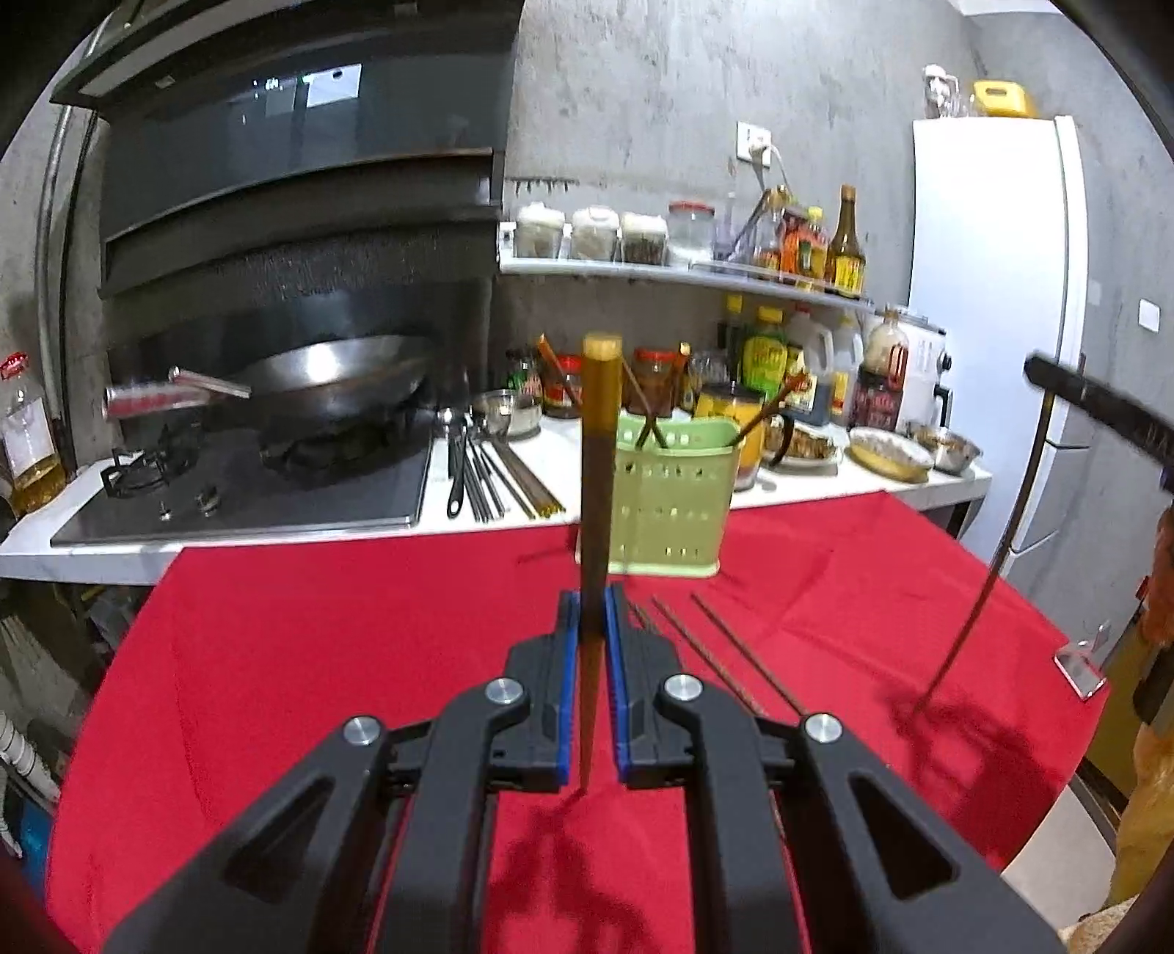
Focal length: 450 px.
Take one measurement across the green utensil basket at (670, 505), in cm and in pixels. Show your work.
True span ≈ 15.2 cm
Opposite edges: (669, 575), (679, 421)
Span in the image = √((679 − 669)² + (575 − 421)²) = 154 px
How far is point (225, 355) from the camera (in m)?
0.65
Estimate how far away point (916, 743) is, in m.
0.23
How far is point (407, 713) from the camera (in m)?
0.26
